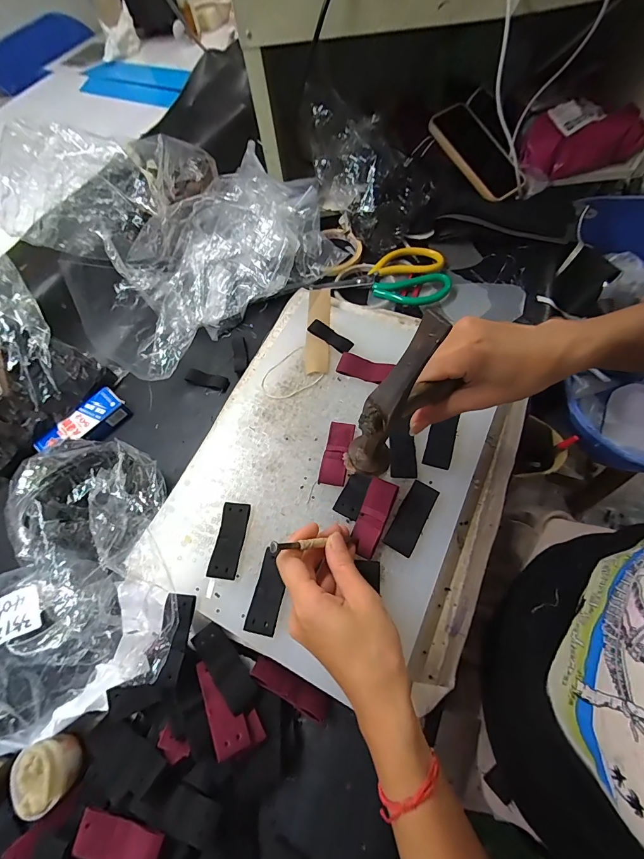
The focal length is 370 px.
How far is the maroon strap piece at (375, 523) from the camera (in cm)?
32.4
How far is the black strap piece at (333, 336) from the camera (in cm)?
42.6
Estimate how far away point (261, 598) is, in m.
0.311
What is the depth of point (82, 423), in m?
0.435
